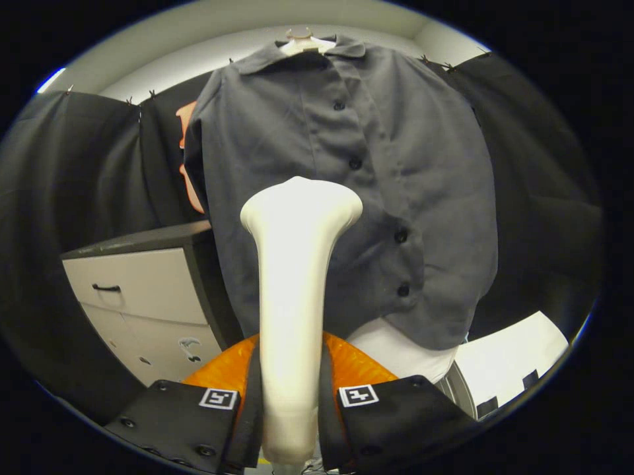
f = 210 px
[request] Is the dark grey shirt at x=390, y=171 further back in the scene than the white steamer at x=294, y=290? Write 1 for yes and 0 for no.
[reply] 1
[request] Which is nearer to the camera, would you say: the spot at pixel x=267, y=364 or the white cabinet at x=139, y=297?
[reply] Closer: the spot at pixel x=267, y=364
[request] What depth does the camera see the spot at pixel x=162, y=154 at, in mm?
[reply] The spot at pixel x=162, y=154 sits about 874 millimetres away.
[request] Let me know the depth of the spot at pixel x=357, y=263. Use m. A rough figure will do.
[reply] Looks like 0.25 metres.
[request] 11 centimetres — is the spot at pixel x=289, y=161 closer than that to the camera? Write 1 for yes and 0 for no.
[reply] 0
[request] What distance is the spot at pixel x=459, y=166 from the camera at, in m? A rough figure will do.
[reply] That's 0.22 metres.
